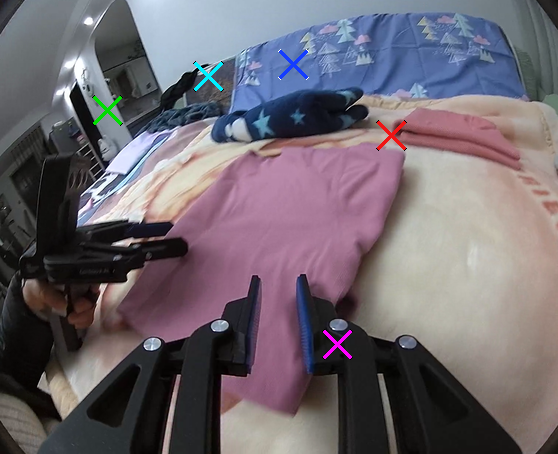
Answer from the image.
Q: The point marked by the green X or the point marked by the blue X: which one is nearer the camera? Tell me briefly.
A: The point marked by the blue X, I think.
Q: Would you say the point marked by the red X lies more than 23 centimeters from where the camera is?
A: yes
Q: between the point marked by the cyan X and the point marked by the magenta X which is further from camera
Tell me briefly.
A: Farther: the point marked by the cyan X
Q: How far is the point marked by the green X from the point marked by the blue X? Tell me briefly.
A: About 286.5 centimeters.
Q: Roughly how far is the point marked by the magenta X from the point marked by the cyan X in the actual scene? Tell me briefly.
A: About 157.7 centimeters apart.
